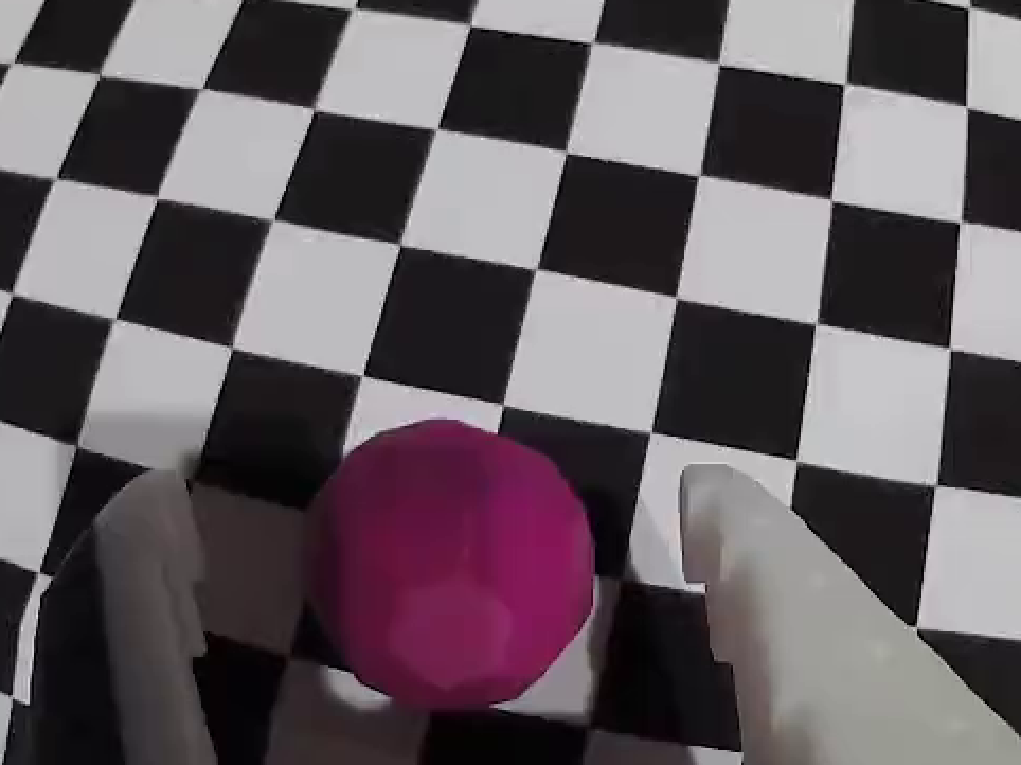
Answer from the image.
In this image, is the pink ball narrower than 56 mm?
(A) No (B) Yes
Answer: B
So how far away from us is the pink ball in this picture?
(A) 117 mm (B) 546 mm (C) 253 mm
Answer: A
